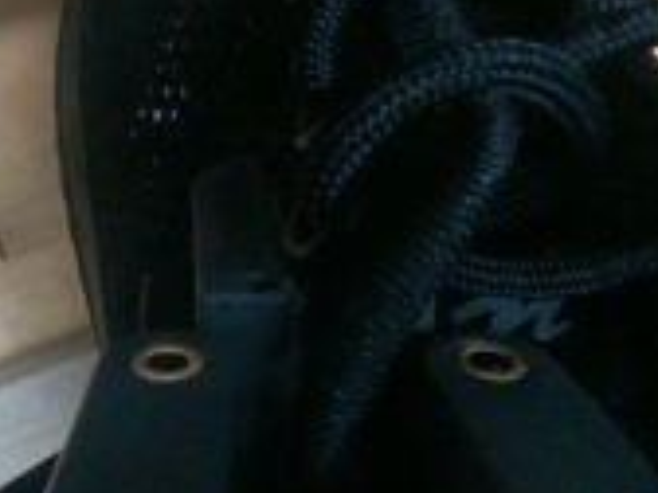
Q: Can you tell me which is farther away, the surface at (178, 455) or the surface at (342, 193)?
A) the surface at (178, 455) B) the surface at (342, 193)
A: B
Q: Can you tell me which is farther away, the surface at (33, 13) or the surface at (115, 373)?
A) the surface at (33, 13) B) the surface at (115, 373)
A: A
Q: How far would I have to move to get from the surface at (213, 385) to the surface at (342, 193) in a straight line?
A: 1 in
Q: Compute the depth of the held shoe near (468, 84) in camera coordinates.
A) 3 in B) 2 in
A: A
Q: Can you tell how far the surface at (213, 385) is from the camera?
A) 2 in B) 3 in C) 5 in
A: B
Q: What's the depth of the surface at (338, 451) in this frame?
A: 3 in
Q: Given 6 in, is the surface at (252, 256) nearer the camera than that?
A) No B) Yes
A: B
